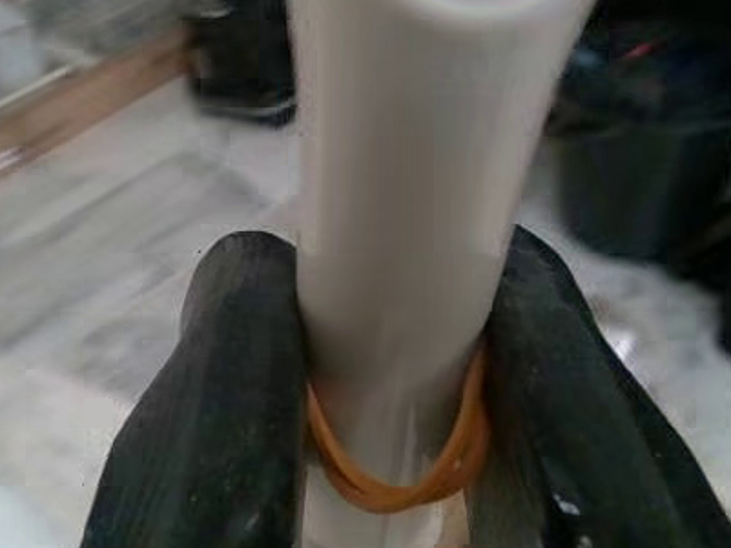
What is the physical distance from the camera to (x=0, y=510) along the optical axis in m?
0.937

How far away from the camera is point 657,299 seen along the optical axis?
1.097 metres

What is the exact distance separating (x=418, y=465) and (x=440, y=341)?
0.019 m

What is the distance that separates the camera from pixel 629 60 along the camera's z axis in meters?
1.050

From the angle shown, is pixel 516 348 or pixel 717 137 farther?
pixel 717 137

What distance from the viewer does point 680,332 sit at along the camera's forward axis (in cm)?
105.1

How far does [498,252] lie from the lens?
0.073 meters

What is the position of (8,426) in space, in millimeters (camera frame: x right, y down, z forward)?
(-497, 213, 1027)

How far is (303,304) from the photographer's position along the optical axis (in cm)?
7.8

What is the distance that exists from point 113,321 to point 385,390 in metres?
1.152

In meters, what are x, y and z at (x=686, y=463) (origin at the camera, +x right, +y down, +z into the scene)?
(0.033, 0.019, 0.080)

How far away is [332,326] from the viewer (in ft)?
0.247

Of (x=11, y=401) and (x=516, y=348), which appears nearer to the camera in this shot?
(x=516, y=348)

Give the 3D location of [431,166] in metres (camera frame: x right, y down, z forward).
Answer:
(0.005, -0.009, 0.062)

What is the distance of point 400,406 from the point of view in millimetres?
80

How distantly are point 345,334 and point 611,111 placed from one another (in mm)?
1017

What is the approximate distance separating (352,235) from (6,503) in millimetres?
1032

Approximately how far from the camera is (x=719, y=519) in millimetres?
89
